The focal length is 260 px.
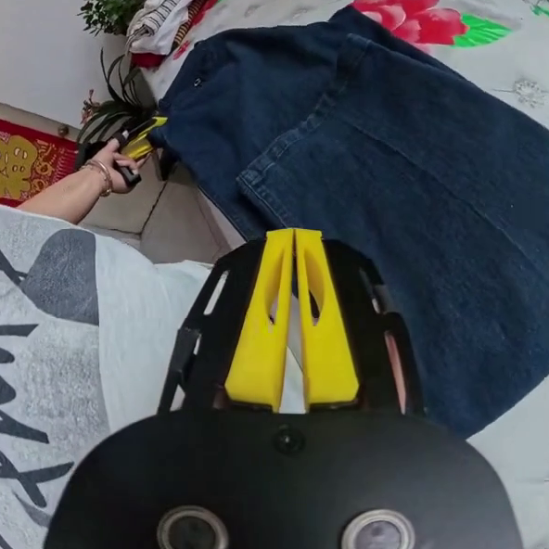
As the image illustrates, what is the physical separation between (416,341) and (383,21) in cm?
33.8

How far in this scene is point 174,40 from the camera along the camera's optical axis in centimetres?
51.4

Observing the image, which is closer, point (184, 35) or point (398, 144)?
point (398, 144)

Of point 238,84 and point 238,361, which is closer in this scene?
point 238,361

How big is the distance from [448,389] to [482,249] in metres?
0.102

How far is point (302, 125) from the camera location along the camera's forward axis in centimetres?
23.1

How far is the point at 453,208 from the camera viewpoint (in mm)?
161

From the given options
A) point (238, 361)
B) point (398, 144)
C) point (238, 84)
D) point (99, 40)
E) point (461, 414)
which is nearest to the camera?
point (238, 361)

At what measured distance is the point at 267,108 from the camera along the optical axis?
257 mm

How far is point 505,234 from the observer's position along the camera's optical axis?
13.8 centimetres

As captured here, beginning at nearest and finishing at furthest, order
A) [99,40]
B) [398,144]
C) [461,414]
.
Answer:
1. [461,414]
2. [398,144]
3. [99,40]

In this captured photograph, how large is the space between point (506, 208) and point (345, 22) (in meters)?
0.250

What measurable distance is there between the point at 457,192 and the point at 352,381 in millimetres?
173

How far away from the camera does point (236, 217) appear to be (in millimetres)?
264

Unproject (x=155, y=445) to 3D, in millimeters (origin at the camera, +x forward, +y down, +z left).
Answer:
(48, 38, 26)

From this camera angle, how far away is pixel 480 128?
0.467 feet

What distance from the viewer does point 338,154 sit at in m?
0.211

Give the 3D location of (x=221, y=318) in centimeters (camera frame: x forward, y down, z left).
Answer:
(8.0, 1.4, 1.7)

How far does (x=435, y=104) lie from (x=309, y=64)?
151 mm

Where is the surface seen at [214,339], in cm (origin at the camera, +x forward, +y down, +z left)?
(7.5, 1.9, 1.8)

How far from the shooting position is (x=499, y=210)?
14.0 centimetres

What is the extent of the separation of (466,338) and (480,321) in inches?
0.61

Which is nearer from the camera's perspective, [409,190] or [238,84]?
[409,190]
